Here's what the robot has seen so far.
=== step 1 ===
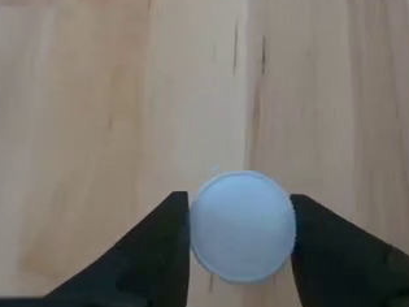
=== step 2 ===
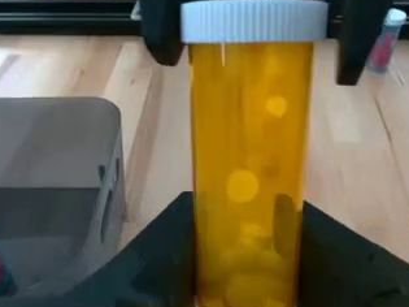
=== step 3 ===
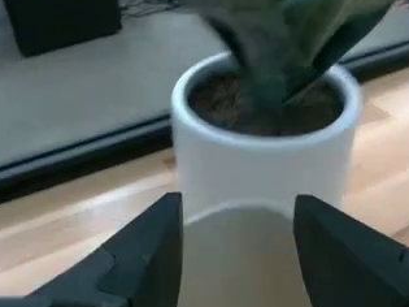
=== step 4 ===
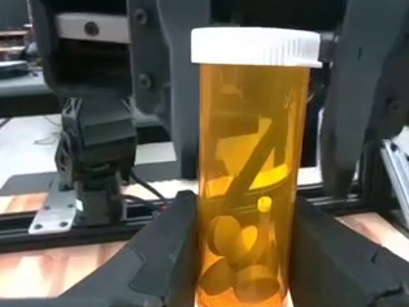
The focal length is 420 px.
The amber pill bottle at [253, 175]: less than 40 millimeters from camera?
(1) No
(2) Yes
1
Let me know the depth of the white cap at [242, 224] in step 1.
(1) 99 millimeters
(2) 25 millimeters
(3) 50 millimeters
1
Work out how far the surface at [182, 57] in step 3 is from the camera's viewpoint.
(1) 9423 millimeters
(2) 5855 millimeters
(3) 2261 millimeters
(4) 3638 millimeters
3
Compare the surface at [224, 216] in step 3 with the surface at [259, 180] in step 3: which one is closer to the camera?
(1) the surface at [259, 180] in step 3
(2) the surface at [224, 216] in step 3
2
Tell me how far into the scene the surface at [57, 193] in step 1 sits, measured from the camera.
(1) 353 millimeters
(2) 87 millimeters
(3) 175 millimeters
3
